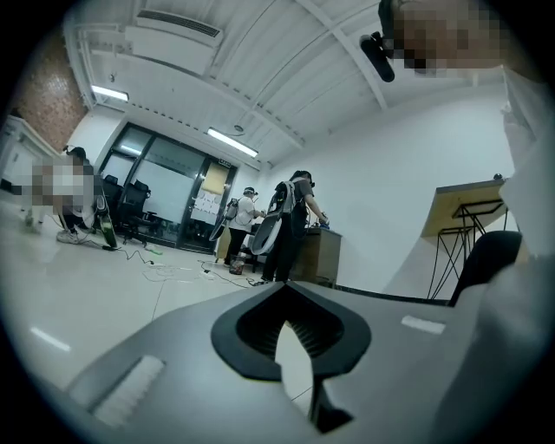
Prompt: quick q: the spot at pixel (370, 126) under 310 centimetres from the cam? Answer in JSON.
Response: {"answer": true}

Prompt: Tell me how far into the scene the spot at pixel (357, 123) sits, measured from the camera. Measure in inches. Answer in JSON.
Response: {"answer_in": 70.2}

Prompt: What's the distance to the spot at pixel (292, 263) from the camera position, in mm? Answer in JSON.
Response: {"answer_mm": 1379}

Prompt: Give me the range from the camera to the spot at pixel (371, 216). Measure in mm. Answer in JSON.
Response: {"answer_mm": 1361}

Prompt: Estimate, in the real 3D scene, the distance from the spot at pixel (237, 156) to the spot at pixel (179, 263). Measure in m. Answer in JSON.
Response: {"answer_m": 3.110}

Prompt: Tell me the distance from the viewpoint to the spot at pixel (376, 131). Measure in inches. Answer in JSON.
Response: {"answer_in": 58.4}

